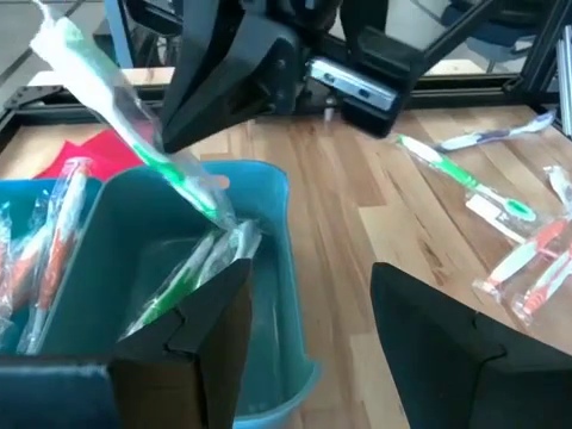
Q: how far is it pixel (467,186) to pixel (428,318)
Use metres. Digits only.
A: 0.398
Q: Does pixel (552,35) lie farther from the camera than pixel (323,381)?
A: Yes
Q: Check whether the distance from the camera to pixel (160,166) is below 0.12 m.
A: No
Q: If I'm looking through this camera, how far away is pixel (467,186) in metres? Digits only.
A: 0.428
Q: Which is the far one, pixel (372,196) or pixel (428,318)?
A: pixel (372,196)
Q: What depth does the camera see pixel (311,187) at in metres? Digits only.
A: 0.422
